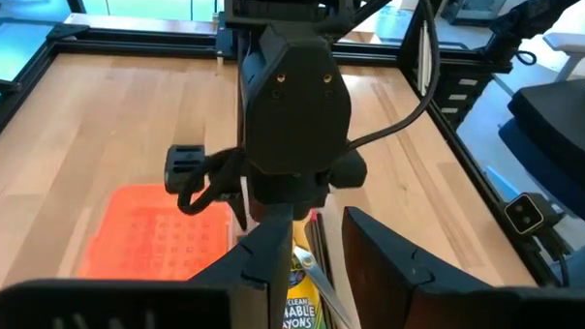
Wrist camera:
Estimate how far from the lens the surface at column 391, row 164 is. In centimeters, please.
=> Depth: 50.9cm.
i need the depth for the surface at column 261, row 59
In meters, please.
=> About 0.183m.
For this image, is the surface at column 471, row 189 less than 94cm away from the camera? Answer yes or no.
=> Yes.
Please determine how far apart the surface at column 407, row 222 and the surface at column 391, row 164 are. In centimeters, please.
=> Somewhere around 11.0cm.
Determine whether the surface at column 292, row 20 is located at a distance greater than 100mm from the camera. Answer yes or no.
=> Yes.
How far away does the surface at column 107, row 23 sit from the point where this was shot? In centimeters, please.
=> Depth: 66.7cm.
